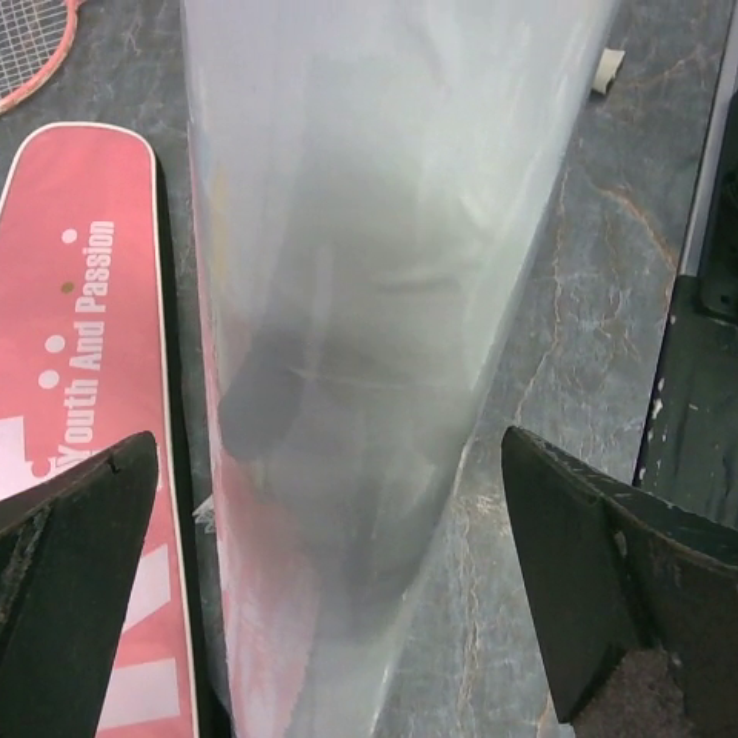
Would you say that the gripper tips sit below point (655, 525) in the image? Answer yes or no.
No.

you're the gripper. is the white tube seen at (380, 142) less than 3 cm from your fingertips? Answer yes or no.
No.

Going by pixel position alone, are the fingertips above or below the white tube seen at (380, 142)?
Below.

